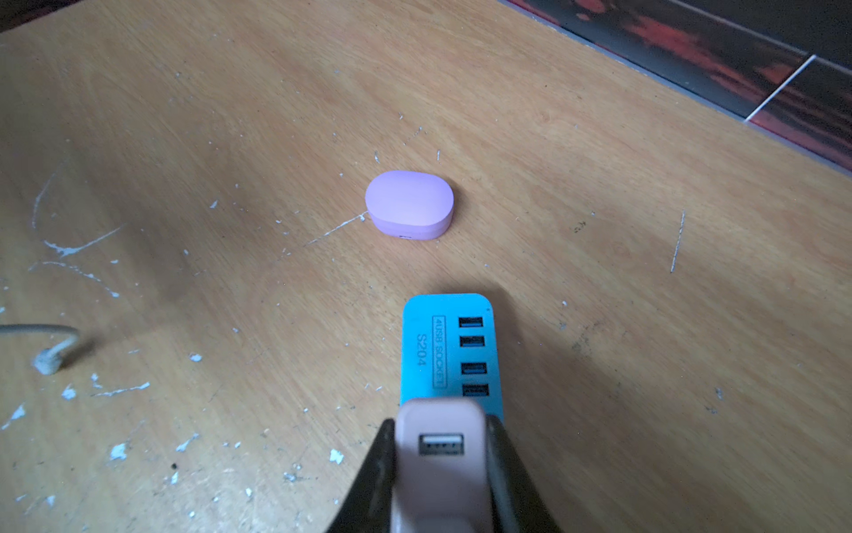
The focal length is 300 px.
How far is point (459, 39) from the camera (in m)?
0.32
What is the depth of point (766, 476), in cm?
15.5
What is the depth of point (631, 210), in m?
0.23
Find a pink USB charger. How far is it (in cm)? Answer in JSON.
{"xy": [440, 415], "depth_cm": 8.1}
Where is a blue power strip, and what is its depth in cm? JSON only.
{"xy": [417, 351], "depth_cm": 14.7}
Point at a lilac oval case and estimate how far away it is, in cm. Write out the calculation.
Location: (408, 204)
Edge pixels: (365, 199), (452, 210)
Size in pixels = sqrt((452 - 365)^2 + (210 - 199)^2) = 88 px
Physical size ≈ 5.9 cm
Depth = focal length * physical size / size in pixels = 300 * 5.9 / 88 = 20.1 cm
